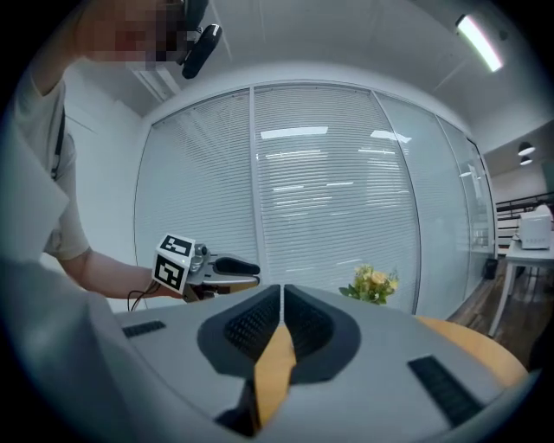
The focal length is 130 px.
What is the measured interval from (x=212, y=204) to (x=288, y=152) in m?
0.558

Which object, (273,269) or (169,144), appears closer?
(273,269)

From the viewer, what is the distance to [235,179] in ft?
2.414

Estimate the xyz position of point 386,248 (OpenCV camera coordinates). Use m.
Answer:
(0.662, 0.176, 0.680)

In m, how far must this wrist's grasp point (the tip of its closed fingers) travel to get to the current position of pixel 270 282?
0.654

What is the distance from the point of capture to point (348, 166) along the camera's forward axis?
2.377ft

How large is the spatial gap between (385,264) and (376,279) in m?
0.566

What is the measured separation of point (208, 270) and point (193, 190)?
28.71 inches

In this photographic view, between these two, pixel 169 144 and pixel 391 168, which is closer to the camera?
pixel 391 168

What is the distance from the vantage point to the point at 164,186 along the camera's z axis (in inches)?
29.46

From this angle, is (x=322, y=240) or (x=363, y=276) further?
(x=322, y=240)

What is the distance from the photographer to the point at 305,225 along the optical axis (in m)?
0.709

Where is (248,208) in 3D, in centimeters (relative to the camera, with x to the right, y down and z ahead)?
(-18.7, -7.2, 72.1)

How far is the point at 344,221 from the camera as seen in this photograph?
70.3 centimetres

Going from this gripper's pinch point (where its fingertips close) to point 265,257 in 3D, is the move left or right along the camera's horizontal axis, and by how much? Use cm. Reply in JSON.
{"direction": "left", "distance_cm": 7.9}

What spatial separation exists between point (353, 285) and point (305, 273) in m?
0.347

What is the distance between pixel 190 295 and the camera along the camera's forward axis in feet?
0.612

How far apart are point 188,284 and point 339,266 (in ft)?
2.372

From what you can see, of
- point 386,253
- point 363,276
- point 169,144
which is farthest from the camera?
point 169,144

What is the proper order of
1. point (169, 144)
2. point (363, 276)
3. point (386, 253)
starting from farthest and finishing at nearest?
point (169, 144) → point (386, 253) → point (363, 276)

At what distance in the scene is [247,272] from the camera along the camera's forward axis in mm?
271

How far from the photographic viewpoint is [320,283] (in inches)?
26.90

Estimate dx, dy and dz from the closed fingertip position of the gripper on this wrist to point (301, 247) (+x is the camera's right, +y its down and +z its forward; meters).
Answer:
(0.120, 0.091, 0.595)

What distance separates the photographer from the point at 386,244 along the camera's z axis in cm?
68.2

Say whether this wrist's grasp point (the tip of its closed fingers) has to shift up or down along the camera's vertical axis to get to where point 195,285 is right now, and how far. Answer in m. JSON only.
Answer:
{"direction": "down", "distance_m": 0.060}

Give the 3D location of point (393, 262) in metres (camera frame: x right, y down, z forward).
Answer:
(0.730, 0.273, 0.672)

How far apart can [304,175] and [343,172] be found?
244 mm
